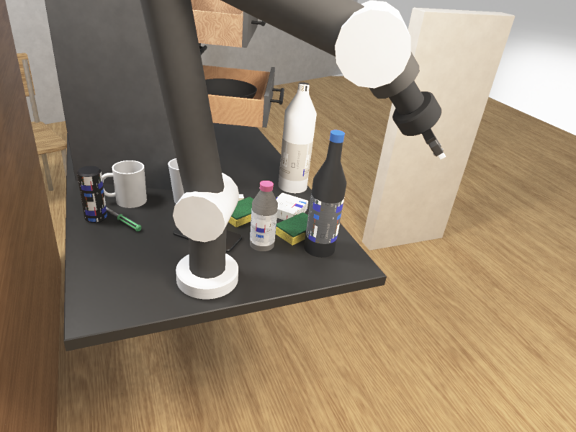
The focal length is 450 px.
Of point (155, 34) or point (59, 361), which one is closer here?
point (155, 34)

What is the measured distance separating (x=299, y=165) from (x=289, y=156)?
4.0 cm

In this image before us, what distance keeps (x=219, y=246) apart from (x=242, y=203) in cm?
32.3

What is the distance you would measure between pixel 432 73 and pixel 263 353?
1523 millimetres

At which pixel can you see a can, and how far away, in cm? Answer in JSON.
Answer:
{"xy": [92, 194], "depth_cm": 107.2}

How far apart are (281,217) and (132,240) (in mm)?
381

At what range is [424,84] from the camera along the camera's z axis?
2.20 meters

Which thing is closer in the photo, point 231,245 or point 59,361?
point 231,245

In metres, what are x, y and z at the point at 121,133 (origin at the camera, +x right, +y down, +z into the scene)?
(-0.443, -0.219, 1.205)

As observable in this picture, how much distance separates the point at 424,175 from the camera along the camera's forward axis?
8.274 ft

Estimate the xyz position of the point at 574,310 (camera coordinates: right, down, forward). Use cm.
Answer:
(151.0, 49.8, 238.6)

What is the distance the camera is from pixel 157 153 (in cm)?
123.1

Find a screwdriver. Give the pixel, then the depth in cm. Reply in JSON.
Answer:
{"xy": [126, 220], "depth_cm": 110.9}

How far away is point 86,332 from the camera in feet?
2.70

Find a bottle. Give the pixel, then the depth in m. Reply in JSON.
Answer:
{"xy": [263, 218], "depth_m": 1.033}

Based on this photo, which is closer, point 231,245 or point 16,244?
point 231,245

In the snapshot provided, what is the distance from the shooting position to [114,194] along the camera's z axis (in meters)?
1.19

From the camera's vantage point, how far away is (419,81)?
7.148 feet

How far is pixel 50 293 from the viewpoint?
6.059 ft

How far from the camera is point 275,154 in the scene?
156.8 centimetres
